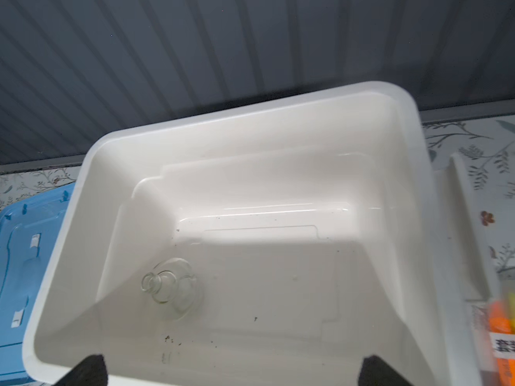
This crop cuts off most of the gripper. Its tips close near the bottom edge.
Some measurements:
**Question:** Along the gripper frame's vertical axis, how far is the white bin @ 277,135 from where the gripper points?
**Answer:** Go 4.0 cm up.

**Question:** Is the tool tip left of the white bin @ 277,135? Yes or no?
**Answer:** Yes.

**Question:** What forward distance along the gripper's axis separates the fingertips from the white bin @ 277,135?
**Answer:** Estimated 21.6 cm.

